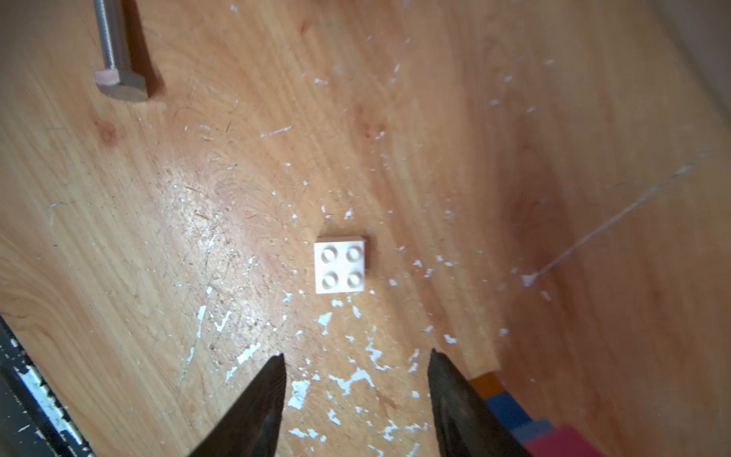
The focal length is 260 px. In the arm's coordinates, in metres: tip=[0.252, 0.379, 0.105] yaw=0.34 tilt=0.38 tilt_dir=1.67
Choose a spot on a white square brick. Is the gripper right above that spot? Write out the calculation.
White square brick: pixel (339, 253)
Where the gripper would land: (349, 294)
Error right in the image: about -0.006 m
Error up in the image: about 0.025 m
Image right, in the arm's axes = (cos(yaw), sin(yaw)) = (cos(0.34), sin(0.34)) = (0.943, 0.333)
Image up, in the arm's axes = (-sin(yaw), cos(yaw)) = (-0.333, 0.943)
Move = error right * image right + error up * image up = -0.006 * (0.943, 0.333) + 0.025 * (-0.333, 0.943) = (-0.014, 0.022) m
Goal = tip + move = (0.252, 0.379) + (-0.014, 0.022) = (0.238, 0.401) m
Distance to move = sqrt((-0.014)^2 + 0.022^2) = 0.026 m
Lined up (within 0.02 m)? 0.026 >= 0.02, so no
